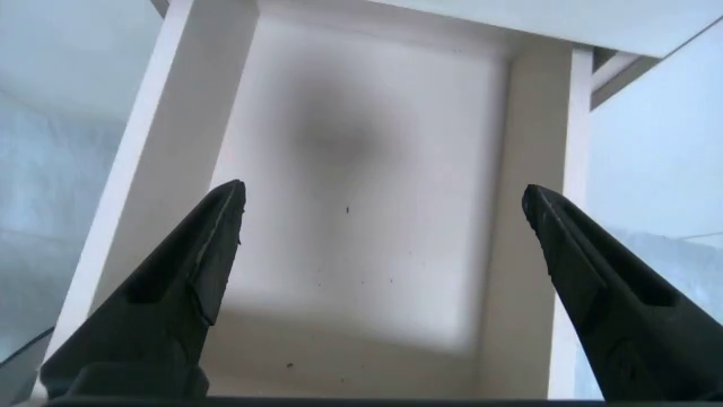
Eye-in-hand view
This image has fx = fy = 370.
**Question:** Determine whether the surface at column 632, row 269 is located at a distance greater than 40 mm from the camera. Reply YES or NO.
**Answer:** YES

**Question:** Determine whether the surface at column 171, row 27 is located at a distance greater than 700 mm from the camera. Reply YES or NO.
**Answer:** NO

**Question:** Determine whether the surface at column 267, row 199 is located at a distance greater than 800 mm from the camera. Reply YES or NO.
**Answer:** NO

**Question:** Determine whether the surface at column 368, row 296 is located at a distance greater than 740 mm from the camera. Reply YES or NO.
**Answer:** NO

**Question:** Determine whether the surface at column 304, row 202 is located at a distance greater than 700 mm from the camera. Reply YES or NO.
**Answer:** NO

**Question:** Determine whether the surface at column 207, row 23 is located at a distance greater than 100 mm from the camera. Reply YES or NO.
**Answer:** YES

